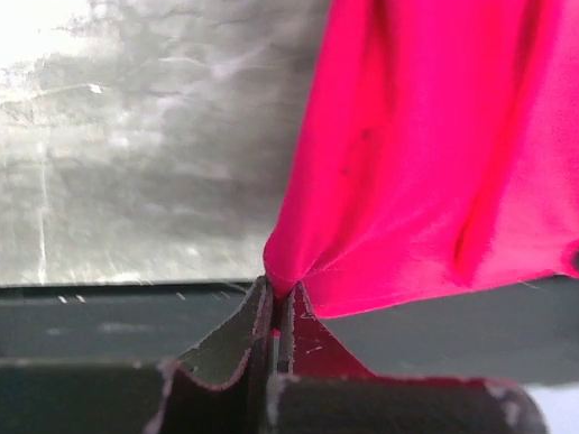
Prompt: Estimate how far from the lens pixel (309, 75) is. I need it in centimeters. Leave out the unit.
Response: 16.1

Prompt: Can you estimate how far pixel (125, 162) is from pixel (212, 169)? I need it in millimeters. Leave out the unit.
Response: 31

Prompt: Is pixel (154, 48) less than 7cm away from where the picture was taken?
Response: No

